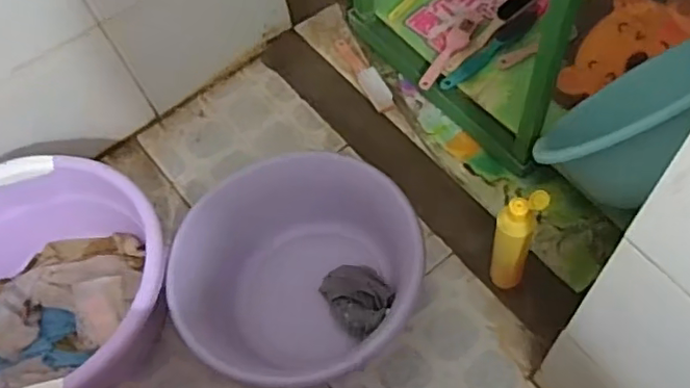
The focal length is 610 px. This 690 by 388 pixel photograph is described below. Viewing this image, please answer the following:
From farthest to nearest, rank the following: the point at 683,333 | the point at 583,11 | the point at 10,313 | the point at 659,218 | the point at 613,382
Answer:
the point at 583,11, the point at 10,313, the point at 613,382, the point at 683,333, the point at 659,218

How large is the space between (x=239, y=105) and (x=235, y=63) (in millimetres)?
100

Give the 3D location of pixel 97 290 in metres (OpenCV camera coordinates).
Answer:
(-0.364, 0.149, 0.968)

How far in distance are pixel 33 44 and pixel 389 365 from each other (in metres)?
0.729

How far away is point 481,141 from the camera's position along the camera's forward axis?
1.086 meters

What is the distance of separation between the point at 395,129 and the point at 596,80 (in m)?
0.373

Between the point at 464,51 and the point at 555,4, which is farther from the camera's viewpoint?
the point at 464,51

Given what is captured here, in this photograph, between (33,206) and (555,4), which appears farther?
(33,206)

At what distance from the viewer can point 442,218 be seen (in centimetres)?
109.8

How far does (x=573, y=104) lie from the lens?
3.365 feet

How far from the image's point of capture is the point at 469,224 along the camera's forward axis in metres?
1.060

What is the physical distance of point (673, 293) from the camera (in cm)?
45.4

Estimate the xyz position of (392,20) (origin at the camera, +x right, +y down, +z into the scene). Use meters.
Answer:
(0.101, -0.332, 1.205)

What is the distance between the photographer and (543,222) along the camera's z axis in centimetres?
100.9

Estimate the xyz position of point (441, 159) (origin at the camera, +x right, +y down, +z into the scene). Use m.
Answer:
(0.181, -0.060, 1.097)

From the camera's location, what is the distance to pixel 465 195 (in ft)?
3.492

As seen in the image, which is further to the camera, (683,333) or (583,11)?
(583,11)

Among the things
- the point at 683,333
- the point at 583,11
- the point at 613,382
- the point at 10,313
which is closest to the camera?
the point at 683,333

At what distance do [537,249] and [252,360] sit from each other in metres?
0.486

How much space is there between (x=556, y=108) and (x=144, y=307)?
724 mm

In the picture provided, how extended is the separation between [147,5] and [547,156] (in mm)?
697

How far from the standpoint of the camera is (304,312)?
1060mm

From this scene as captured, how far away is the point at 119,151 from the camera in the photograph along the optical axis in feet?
3.982
